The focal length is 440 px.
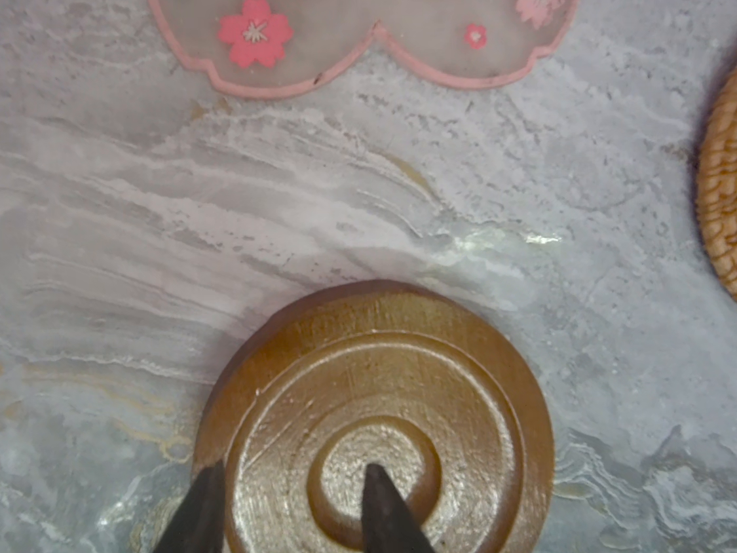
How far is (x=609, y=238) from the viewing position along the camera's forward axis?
0.502 ft

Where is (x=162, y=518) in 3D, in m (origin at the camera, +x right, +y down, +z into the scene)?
(-0.063, 0.069, 0.132)

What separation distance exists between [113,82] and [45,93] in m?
0.017

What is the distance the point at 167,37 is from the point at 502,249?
0.112 m

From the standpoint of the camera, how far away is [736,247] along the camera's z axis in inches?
6.27

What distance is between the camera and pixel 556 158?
142 millimetres

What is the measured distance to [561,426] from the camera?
164mm

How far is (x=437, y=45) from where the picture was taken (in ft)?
0.404

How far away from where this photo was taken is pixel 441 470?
146mm

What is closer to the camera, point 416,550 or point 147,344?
point 416,550

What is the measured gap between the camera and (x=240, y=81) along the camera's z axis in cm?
11.0

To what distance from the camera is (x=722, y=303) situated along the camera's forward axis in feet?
0.556

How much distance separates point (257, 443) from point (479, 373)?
6.7 cm

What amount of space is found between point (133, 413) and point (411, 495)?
0.088 m

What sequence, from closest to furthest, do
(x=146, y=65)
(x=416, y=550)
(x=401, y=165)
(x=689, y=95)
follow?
(x=416, y=550) < (x=146, y=65) < (x=401, y=165) < (x=689, y=95)

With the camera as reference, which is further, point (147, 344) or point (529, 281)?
point (529, 281)

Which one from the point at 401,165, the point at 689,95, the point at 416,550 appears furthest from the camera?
the point at 689,95

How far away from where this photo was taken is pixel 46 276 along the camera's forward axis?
0.108m

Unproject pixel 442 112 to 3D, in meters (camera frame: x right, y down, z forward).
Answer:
(0.020, -0.045, 0.129)

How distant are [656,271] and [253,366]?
0.131 meters

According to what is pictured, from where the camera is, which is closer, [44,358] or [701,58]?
[44,358]

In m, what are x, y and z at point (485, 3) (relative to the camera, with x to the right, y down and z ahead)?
(0.032, -0.072, 0.125)

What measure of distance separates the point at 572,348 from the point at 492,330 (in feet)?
0.123
